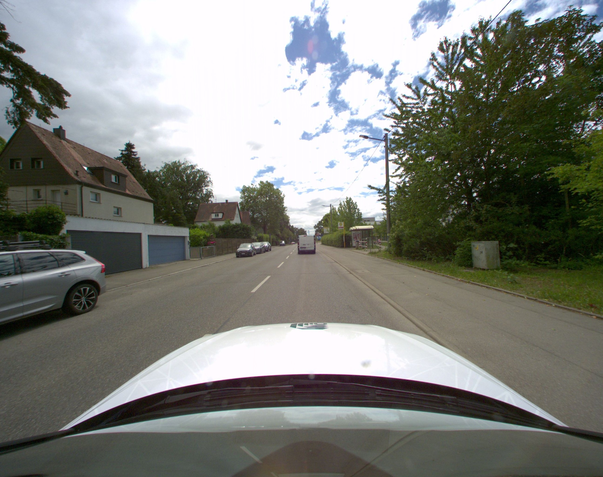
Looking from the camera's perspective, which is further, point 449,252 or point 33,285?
point 449,252

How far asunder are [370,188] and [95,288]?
1346 centimetres

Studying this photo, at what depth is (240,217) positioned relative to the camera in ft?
200

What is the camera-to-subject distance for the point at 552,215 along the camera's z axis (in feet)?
30.7

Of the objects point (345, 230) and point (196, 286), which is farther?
point (345, 230)

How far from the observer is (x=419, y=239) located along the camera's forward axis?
12.1 meters

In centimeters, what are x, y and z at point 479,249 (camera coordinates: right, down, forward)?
(674, 48, 874)

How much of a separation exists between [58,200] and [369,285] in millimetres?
25207

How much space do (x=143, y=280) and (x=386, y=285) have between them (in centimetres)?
1078

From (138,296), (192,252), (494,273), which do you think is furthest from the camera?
(192,252)

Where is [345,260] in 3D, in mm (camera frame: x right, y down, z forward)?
(2653, 1517, 14978)

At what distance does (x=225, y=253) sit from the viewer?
2771 cm

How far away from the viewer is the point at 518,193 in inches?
407

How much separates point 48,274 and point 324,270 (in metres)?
8.81

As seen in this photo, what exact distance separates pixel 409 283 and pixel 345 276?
255 centimetres

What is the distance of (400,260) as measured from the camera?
12.5 m

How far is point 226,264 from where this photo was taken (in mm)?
16558

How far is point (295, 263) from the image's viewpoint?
557 inches

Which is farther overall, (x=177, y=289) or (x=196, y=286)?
(x=196, y=286)

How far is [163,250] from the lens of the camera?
1785 cm

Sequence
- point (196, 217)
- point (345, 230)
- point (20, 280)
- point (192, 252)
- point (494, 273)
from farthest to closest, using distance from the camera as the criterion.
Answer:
1. point (196, 217)
2. point (345, 230)
3. point (192, 252)
4. point (494, 273)
5. point (20, 280)

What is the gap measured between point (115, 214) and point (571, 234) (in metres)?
32.8

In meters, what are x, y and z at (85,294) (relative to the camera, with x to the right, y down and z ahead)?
(-5.57, 1.43, 5.71)
